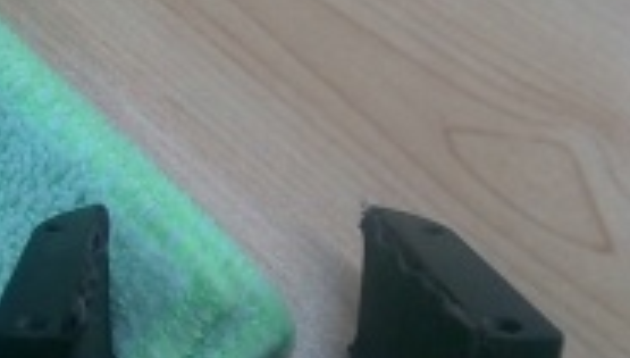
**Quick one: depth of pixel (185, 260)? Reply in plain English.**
Relative to the camera, pixel (185, 260) sits at a depth of 0.09 m.

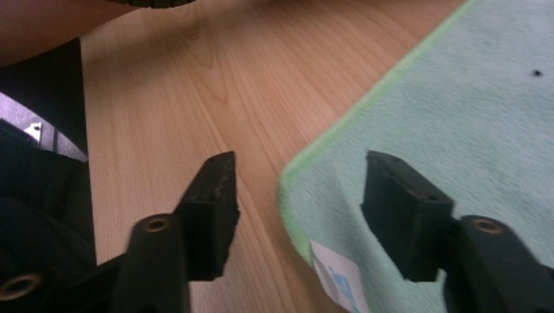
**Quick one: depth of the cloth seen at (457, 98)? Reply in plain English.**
Relative to the camera, the cloth seen at (457, 98) sits at a depth of 0.16 m.

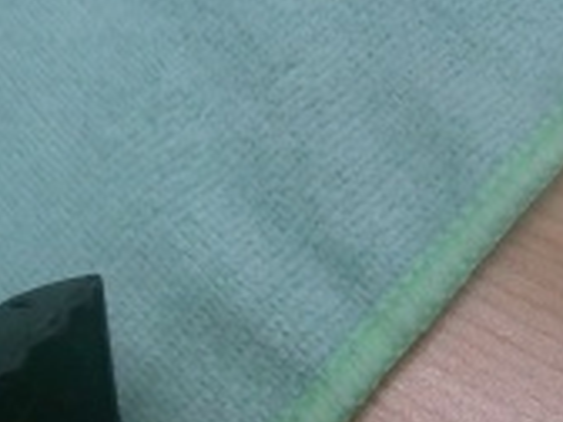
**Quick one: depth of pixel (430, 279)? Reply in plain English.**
Relative to the camera, pixel (430, 279) sits at a depth of 0.11 m.

